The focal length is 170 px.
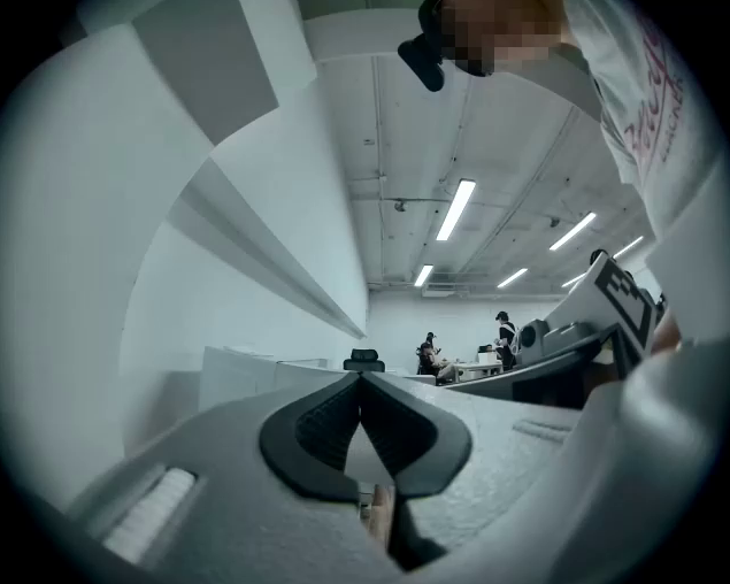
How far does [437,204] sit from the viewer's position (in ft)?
8.659

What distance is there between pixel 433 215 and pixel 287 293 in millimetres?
2911

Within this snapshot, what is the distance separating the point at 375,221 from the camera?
288.9 centimetres

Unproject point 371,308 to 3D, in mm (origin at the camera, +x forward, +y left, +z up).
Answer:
(5409, -215, -524)

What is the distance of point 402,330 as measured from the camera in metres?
5.099

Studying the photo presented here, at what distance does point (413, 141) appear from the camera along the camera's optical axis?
1.678 meters

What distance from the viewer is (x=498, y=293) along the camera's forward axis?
15.893ft

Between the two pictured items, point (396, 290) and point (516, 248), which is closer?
point (516, 248)

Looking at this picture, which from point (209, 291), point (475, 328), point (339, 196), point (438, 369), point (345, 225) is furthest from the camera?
point (475, 328)

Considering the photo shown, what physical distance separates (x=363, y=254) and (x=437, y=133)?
8.954 ft

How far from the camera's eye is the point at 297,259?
0.867m

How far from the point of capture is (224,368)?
0.379 meters

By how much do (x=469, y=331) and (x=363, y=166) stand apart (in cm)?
514.2

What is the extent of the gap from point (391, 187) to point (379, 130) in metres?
0.970

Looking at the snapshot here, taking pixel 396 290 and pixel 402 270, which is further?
pixel 396 290

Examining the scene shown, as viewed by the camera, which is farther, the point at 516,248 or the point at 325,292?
the point at 516,248

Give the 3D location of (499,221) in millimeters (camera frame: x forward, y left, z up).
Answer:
(2905, -2767, 1435)

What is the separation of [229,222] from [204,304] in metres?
0.335

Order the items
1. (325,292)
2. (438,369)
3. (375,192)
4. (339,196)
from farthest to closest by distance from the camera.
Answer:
1. (438,369)
2. (375,192)
3. (339,196)
4. (325,292)

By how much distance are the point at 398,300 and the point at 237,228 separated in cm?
508.6

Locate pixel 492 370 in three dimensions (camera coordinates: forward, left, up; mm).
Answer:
(2971, -2638, -1638)

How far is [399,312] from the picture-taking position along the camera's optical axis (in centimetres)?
528.7

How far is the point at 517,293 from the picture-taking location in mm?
4733
